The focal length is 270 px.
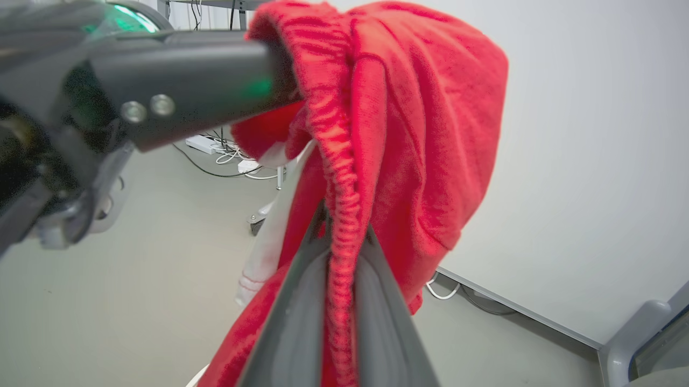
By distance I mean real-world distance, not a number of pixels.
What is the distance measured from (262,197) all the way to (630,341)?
3.693 ft

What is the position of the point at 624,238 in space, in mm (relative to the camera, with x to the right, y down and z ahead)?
(525, 86, 463)

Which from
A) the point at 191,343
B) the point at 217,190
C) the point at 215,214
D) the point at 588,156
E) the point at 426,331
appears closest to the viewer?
the point at 588,156

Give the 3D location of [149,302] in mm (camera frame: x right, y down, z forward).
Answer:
(-468, 268, 627)

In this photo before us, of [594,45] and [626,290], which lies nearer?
[594,45]

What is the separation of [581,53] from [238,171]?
1221 millimetres

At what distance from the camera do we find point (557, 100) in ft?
1.482

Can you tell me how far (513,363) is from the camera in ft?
1.915

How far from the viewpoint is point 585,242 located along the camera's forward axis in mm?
503

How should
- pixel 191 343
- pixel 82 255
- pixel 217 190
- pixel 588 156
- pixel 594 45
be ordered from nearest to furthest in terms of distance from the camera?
pixel 594 45, pixel 588 156, pixel 191 343, pixel 82 255, pixel 217 190

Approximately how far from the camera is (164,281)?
0.685 meters

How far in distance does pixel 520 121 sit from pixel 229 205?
0.945 meters

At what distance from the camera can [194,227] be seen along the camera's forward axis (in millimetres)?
879

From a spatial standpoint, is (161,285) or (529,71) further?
(161,285)

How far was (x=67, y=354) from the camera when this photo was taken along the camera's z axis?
0.501 meters

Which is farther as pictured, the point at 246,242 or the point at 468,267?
the point at 246,242

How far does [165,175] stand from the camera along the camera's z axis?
1158mm

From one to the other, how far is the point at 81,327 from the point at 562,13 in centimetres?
111.6

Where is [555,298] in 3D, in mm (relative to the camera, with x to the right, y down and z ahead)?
(479, 239, 573)

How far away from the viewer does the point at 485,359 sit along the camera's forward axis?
1.923 ft

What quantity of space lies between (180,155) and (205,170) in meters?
0.244

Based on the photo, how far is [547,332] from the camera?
25.80 inches

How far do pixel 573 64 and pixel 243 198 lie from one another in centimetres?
103.5
